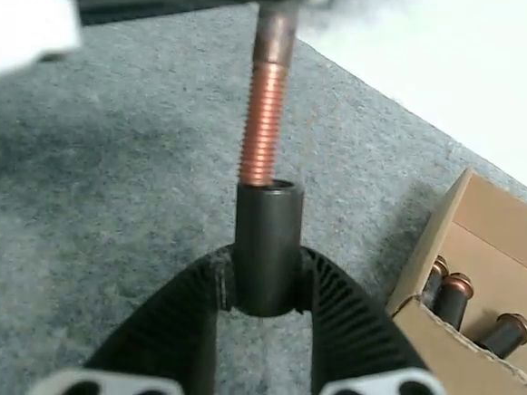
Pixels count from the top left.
the copper-headed bolt @ (278, 16) actual length: 48 millimeters
depth to the cardboard box @ (492, 238): 327 millimeters
distance between the copper-headed bolt @ (278, 16) and the cardboard box @ (492, 238): 289 millimeters
